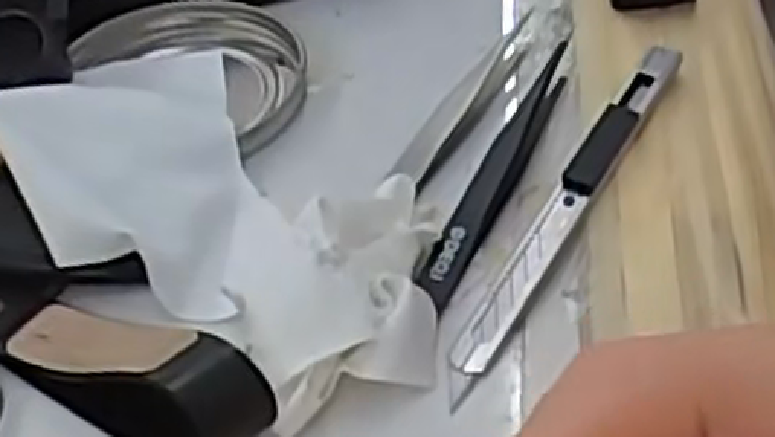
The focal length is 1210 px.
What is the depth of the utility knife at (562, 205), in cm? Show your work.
Edges: (671, 48), (449, 400)
Real size across the view ≈ 11.4 cm
Size in the image = √((671 − 449)² + (400 − 48)²) = 416 px
Depth = focal length × real size / size in the image = 1210 × 11.4 / 416 = 33.2 cm
